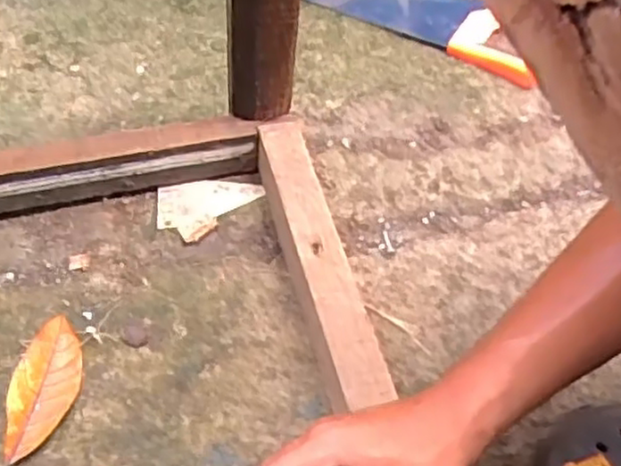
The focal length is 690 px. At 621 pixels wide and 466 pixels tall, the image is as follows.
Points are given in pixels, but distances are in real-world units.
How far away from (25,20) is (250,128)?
36.4 centimetres

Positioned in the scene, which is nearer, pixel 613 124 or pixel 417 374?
pixel 613 124

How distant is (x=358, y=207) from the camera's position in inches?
26.30

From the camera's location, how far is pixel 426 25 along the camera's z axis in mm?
829

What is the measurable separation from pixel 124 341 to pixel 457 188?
34.4 cm

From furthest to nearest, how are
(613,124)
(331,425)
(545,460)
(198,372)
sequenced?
(198,372), (545,460), (331,425), (613,124)

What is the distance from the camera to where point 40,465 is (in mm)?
507

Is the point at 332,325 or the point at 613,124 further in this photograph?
the point at 332,325

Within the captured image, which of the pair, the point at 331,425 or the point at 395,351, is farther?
the point at 395,351

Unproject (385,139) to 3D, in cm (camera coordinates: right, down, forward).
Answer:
(7.3, -9.6, 72.6)

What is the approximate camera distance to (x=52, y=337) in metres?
0.547

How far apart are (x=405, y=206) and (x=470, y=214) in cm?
6.0

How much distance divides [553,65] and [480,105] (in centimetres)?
58.3

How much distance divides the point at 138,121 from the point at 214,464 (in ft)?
1.190

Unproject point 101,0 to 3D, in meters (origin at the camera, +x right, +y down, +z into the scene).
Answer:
(-0.258, -0.288, 0.817)

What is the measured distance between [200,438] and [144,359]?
8.3cm

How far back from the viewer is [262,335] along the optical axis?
58.9 cm

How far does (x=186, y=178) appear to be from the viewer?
667 mm

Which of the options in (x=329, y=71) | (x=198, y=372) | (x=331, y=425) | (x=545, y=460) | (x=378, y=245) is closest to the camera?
(x=331, y=425)

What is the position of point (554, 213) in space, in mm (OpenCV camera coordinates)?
(217, -19, 670)

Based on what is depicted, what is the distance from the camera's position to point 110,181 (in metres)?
0.638

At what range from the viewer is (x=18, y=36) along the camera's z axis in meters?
0.776

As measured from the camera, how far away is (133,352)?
0.567 metres
